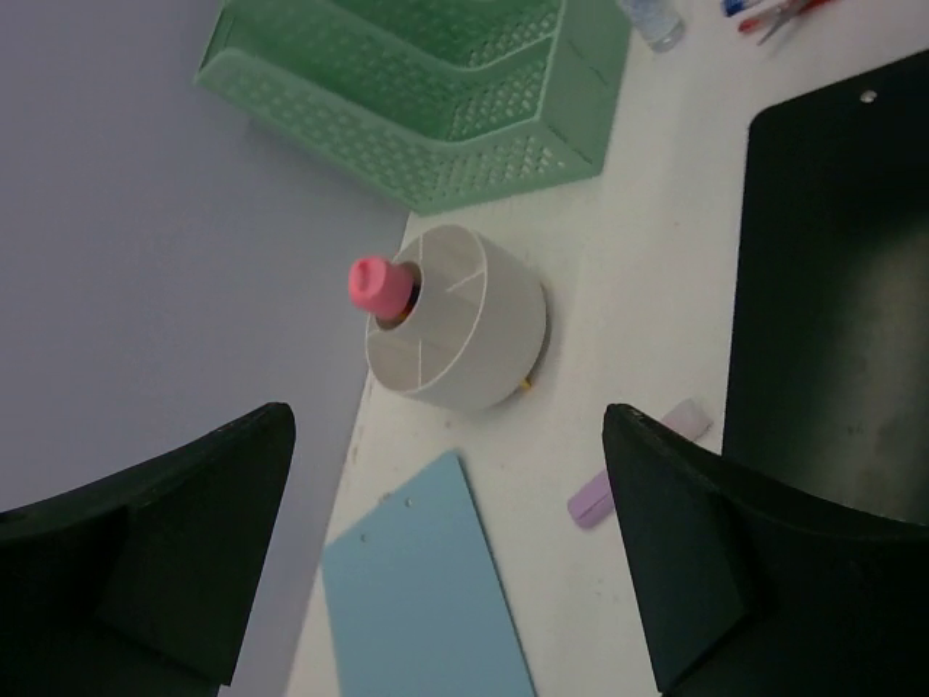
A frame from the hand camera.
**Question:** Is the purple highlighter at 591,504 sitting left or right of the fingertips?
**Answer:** I'd say right.

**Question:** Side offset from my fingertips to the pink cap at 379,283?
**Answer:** About 5.9 centimetres to the left, I think.

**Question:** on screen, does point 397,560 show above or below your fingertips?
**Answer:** In the photo, point 397,560 is below the fingertips.

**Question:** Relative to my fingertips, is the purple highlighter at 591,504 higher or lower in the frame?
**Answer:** In the frame, the purple highlighter at 591,504 appears lower than the fingertips.

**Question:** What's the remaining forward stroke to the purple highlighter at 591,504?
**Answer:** Around 8.5 centimetres forward.

